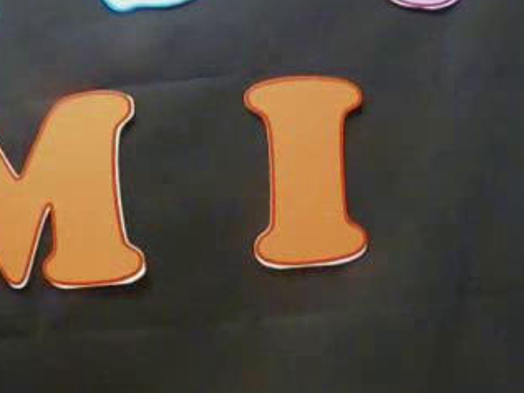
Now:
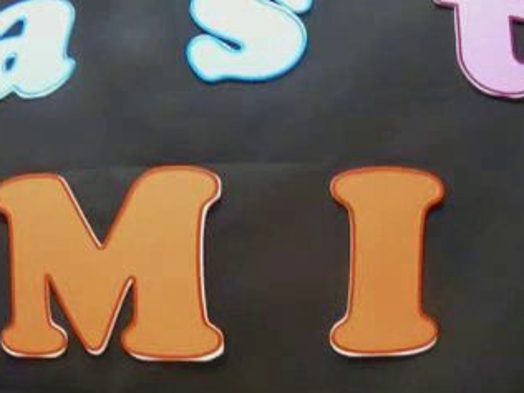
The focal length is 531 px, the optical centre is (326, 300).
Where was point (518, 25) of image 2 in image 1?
out of view
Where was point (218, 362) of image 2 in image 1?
[141, 284]
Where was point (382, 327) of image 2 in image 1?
[308, 236]
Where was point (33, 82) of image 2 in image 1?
out of view
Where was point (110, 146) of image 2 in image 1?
[25, 82]
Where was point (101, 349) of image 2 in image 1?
[24, 282]
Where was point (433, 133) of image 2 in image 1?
[349, 45]
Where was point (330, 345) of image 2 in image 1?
[256, 258]
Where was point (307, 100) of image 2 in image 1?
[219, 20]
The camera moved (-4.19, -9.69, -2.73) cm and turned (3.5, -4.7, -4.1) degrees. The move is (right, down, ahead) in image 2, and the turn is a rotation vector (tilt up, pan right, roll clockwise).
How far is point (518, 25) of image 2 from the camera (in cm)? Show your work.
Match in image 1: out of view, so can't triangulate
Estimated depth ≈ 73.3 cm
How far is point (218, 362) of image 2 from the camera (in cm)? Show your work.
Match in image 1: (141, 284)
Lens distortion: too large to triangulate
Estimated depth ≈ 76.2 cm
